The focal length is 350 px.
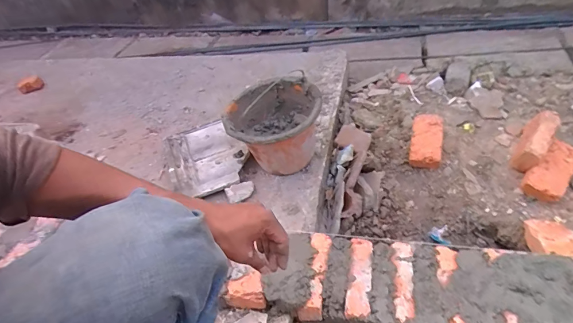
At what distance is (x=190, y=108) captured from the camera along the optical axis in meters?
1.202

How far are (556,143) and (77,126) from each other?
4.863 ft

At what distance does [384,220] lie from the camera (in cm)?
91.3

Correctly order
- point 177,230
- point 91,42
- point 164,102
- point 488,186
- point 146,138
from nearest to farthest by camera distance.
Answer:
point 177,230 < point 488,186 < point 146,138 < point 164,102 < point 91,42

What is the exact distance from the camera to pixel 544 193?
0.798m

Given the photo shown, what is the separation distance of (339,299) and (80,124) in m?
1.133

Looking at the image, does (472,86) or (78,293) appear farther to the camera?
(472,86)

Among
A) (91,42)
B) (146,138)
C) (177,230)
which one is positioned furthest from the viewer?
(91,42)

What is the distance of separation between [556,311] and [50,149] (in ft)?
2.368

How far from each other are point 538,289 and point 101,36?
8.413ft

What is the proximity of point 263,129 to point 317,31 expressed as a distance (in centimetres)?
114.6

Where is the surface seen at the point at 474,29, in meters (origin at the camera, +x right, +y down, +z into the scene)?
(0.934, -0.654, 1.716)

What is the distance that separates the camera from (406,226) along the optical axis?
0.914m

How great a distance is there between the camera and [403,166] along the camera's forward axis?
976 millimetres

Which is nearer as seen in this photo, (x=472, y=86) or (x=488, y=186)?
(x=488, y=186)

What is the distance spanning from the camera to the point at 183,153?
3.177 feet

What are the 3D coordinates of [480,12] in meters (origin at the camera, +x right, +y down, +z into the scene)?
(1.004, -0.772, 1.791)

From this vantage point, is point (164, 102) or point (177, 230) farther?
point (164, 102)

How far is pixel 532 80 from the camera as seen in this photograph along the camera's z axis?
1144mm

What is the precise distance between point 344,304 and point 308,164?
1.281 feet

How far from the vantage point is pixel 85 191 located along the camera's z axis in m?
0.370

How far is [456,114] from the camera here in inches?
40.84

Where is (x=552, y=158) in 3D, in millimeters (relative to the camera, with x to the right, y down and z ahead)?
(635, -6, 825)
